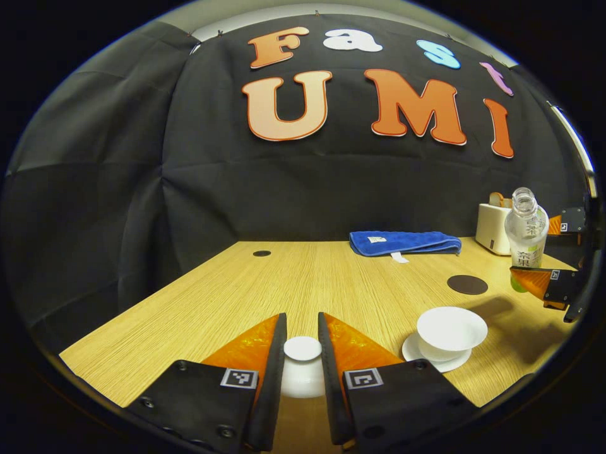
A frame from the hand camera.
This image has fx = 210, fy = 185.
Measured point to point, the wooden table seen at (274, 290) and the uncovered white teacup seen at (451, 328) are 31.8 centimeters apart.
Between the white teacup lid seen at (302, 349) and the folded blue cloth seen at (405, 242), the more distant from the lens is the folded blue cloth.
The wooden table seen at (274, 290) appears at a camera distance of 37.7 centimeters.
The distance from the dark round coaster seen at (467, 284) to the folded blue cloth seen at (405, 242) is 28.2 centimeters.
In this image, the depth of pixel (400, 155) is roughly 57.0 centimeters.
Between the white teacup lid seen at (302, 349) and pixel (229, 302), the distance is 26.8 centimeters.
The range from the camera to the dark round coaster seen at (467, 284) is 30.6 centimeters.
